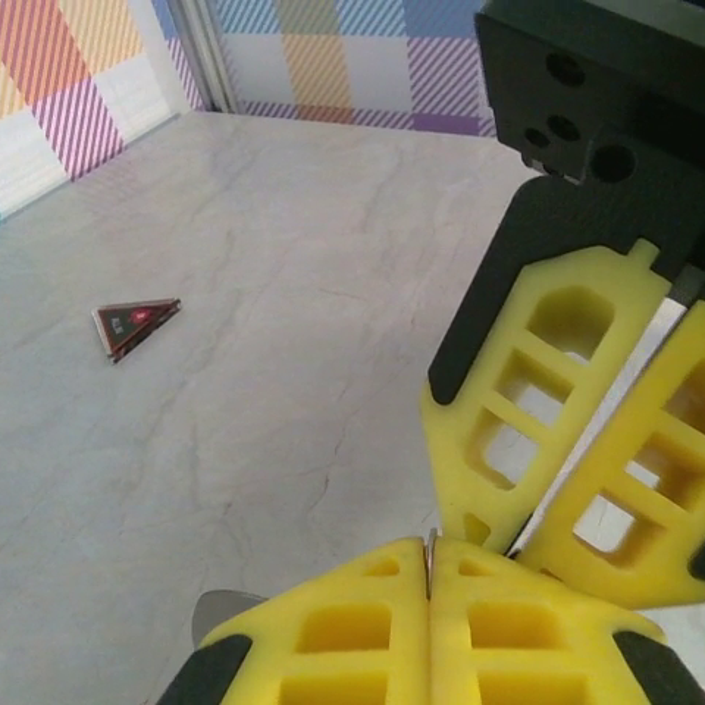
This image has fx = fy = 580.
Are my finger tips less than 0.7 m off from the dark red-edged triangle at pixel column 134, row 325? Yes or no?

yes

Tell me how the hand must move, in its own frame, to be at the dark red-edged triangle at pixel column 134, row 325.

left 0.214 m / down 0.094 m / forward 0.321 m

